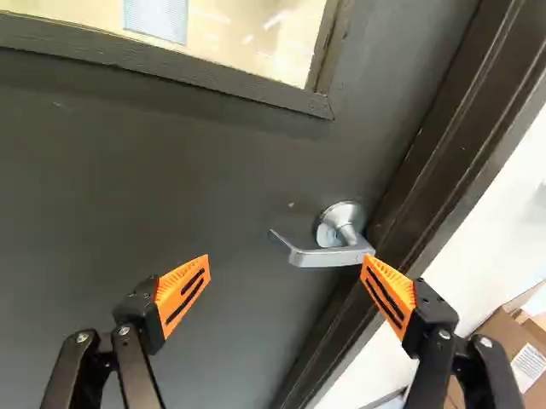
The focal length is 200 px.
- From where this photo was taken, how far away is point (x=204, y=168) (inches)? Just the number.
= 8.1
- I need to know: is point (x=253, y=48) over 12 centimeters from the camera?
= yes
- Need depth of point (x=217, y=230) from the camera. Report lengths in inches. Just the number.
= 9.8
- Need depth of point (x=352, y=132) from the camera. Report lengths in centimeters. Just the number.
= 23.9
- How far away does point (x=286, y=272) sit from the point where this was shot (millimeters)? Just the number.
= 332
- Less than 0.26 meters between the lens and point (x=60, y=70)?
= yes
